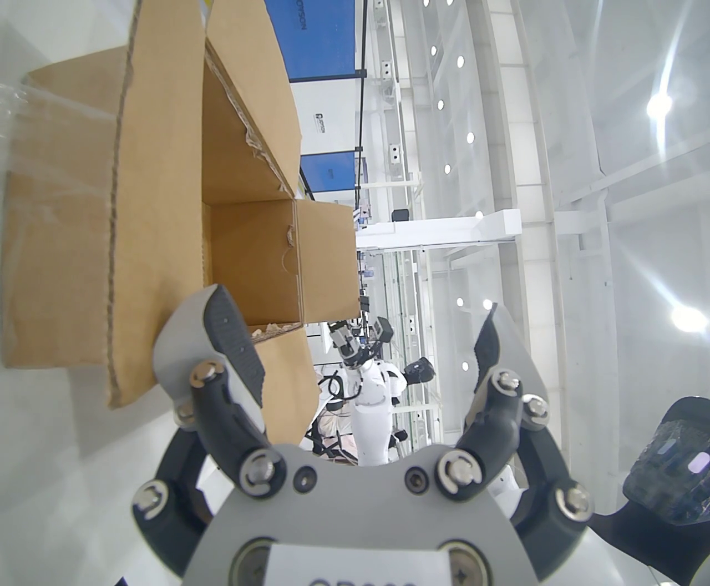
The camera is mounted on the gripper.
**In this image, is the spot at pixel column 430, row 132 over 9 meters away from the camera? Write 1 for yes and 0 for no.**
0

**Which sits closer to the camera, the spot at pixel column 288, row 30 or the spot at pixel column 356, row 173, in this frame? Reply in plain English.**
The spot at pixel column 288, row 30.

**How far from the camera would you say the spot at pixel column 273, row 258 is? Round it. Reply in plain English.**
Roughly 0.5 meters.

